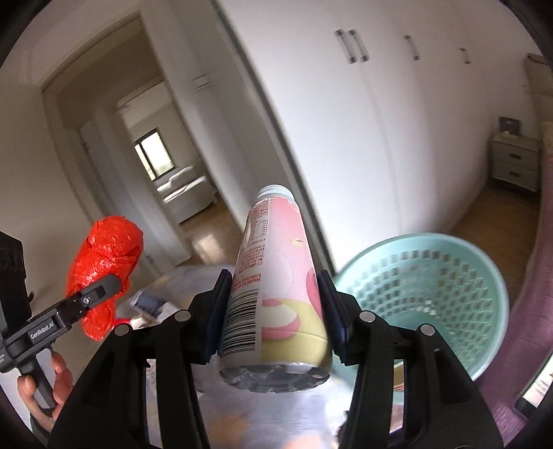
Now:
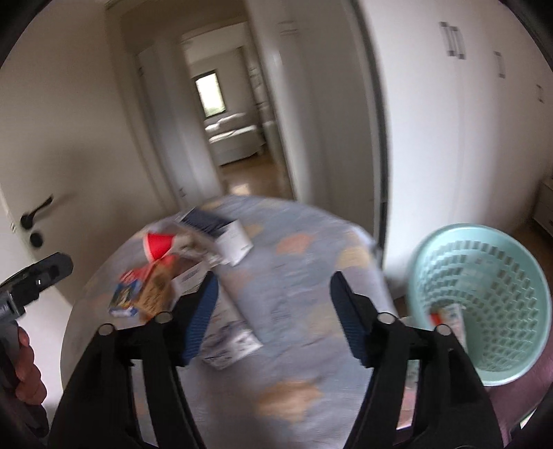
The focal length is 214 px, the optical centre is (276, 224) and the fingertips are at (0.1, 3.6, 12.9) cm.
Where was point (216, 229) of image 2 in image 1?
[157, 310]
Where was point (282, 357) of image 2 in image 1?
[220, 400]
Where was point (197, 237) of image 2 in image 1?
[147, 318]
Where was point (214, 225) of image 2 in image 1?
[155, 306]
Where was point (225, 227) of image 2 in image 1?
[161, 308]
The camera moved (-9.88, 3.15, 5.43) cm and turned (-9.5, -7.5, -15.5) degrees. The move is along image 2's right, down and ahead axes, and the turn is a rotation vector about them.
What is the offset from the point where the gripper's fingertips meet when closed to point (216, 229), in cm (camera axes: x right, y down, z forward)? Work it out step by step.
Same point in image 1: (157, 310)
Lens distortion: too large to triangulate
Depth ≈ 27.2 cm
Right of the camera ≈ -7.7 cm
Down from the camera ≈ 0.8 cm
From the fingertips = (right, down, depth) - fingertips = (-7.7, 0.8, 27.2) - (0.1, 3.6, 12.9) = (-7.8, -2.8, 14.3) cm
Between the fingers? no
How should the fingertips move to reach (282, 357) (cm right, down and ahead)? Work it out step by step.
Same point in image 1: (220, 400)
Lens distortion: too large to triangulate
Depth ≈ 17.2 cm
Right of the camera ≈ 0.6 cm
Down from the camera ≈ 12.5 cm
From the fingertips = (right, down, depth) - fingertips = (0.6, 12.5, 17.2) - (0.1, 3.6, 12.9) = (0.5, 8.9, 4.3) cm
Between the fingers? no
